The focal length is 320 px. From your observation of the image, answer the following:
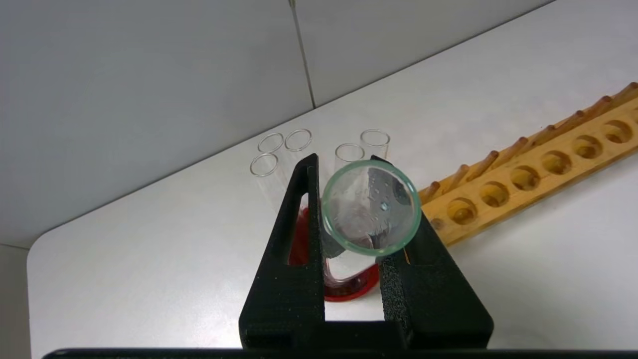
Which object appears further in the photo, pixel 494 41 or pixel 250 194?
pixel 494 41

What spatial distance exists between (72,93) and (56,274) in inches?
9.25

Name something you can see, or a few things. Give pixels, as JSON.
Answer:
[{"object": "empty test tube", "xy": [350, 157]}]

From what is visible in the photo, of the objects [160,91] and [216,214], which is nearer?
[160,91]

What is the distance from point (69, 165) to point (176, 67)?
0.156 metres

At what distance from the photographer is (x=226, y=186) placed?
15.09 inches

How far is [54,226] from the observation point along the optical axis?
0.390 metres

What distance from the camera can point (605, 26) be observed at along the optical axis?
40.8cm

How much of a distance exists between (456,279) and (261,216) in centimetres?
30.3

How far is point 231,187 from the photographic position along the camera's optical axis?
38.2 cm

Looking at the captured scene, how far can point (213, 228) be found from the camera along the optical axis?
1.198ft

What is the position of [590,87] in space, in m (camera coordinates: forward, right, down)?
(0.376, 0.325, -0.106)

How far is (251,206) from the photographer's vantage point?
1.211 ft

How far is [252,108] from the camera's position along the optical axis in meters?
0.362

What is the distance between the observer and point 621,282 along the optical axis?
297 mm

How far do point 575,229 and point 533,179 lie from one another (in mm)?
114

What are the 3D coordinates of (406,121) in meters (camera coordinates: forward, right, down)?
(0.387, 0.110, -0.067)

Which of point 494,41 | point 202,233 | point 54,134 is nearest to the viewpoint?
point 54,134
